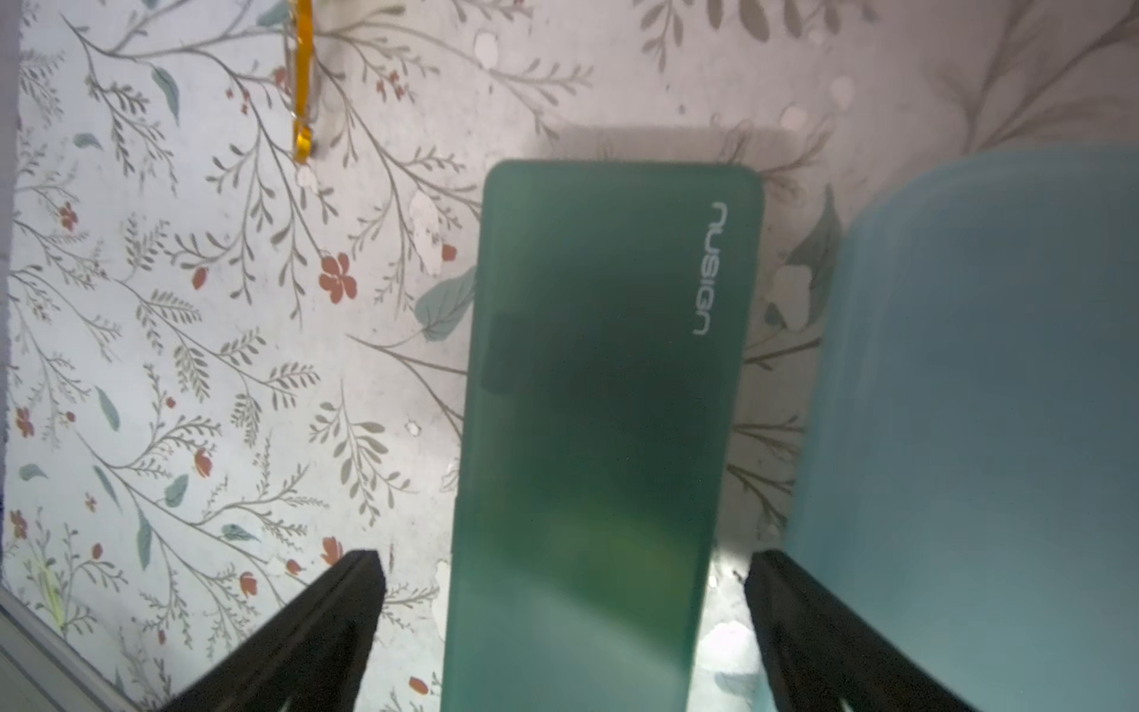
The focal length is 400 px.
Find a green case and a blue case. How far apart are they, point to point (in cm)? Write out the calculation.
Green case: pixel (591, 400), depth ~ 10.6 cm
Blue case: pixel (985, 400), depth ~ 9.5 cm
Offset in the image plane ~ 9.4 cm
Depth offset = 10.6 - 9.5 = 1.1 cm
Distance = sqrt(offset in the image plane**2 + depth offset**2) = sqrt(9.4**2 + 1.1**2) = 9.5 cm
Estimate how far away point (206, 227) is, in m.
0.175
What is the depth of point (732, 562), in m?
0.116
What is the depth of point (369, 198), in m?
0.147
